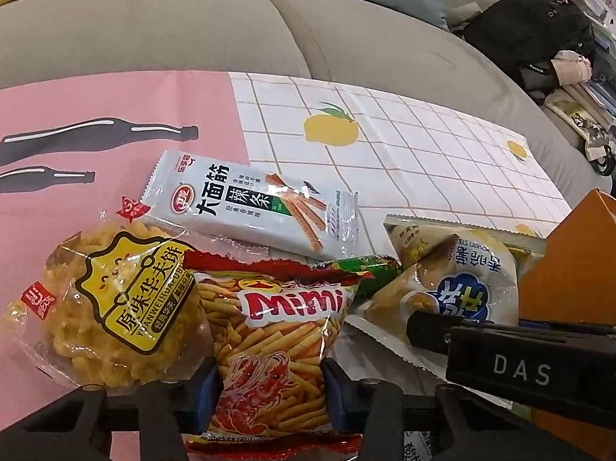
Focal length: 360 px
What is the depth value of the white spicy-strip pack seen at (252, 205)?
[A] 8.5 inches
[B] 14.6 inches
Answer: A
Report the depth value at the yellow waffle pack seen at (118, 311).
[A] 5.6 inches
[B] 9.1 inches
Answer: A
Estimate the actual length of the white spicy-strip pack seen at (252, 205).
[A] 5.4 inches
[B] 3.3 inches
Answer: A
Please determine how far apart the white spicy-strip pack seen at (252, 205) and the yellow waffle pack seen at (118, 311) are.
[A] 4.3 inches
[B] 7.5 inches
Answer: A
